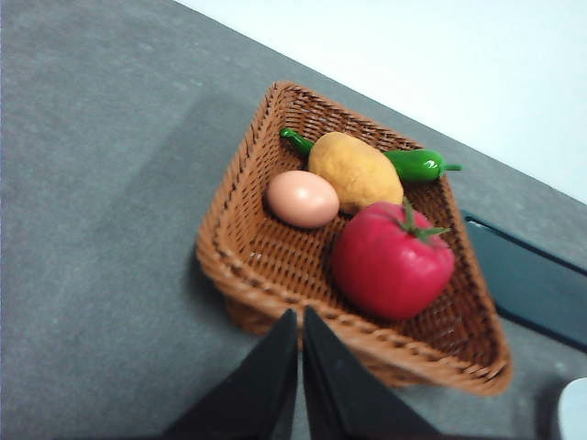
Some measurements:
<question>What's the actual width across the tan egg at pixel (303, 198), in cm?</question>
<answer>5.9</answer>
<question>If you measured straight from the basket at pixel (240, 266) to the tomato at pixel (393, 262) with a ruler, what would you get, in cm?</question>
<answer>10.1</answer>
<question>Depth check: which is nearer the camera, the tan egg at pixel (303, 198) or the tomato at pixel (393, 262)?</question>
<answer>tomato</answer>
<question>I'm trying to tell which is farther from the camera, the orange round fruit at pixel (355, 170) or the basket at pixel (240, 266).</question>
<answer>orange round fruit</answer>
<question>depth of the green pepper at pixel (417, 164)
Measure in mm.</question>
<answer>400</answer>
